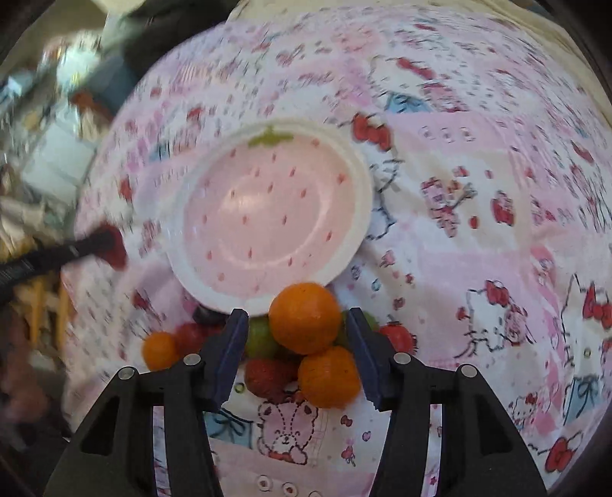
1. Which one is farther, camera-wise: the spot at pixel (x=229, y=335) or the small orange @ (x=160, y=350)?
the small orange @ (x=160, y=350)
2. Measured from the camera, is the spot at pixel (x=319, y=265) farther than the red berry @ (x=267, y=376)?
yep
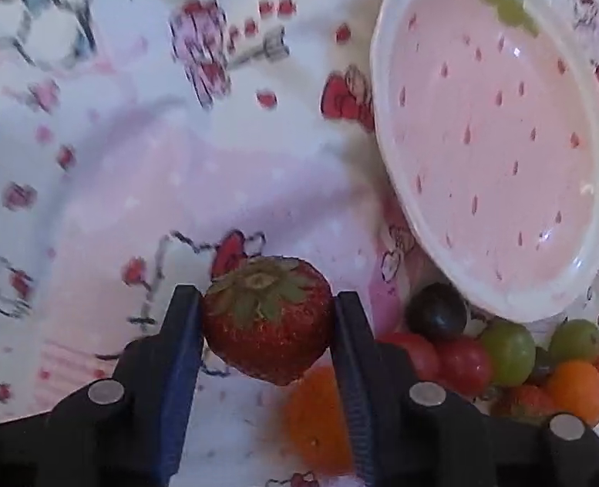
3. Which one is farther, camera-wise: the spot at pixel (x=275, y=216) or the red strawberry @ (x=266, y=329)?
the spot at pixel (x=275, y=216)
4. Measured from the camera, is the spot at pixel (x=345, y=234) farther than the spot at pixel (x=77, y=332)?
yep
